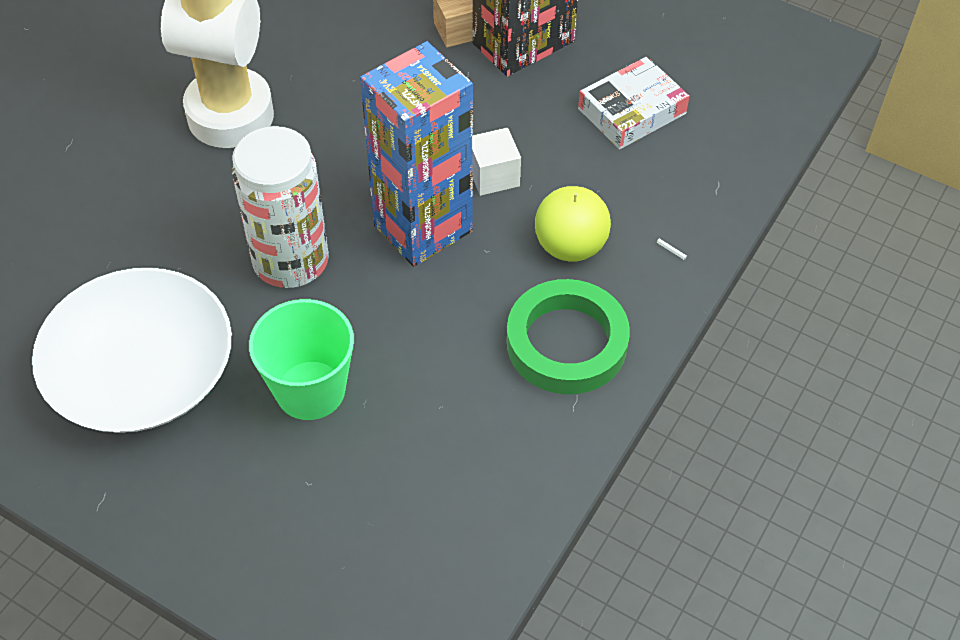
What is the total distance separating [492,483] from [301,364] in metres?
0.207

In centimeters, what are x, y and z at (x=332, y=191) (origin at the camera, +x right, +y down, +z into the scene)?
(-14.6, -12.7, 130.3)

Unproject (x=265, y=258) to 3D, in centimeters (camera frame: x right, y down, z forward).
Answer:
(-19.5, -5.6, 119.6)

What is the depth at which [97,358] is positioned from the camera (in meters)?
1.182

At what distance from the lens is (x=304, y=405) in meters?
1.121

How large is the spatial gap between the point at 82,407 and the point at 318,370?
0.206m

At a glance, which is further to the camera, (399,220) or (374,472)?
(399,220)

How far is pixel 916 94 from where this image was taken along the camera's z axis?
2.297 metres

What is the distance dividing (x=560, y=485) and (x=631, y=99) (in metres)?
0.436

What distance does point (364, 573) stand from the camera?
1.070 m

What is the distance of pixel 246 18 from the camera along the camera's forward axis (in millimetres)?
1238

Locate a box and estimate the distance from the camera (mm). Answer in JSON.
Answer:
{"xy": [419, 151], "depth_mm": 1127}

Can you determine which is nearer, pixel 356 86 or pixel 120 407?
pixel 120 407

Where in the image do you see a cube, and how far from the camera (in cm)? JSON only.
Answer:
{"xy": [454, 21], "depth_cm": 139.4}

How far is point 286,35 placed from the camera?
1429 mm

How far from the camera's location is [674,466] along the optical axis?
2074 millimetres

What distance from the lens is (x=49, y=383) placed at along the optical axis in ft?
3.732

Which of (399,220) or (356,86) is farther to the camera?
(356,86)

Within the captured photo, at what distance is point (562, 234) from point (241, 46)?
0.352 metres
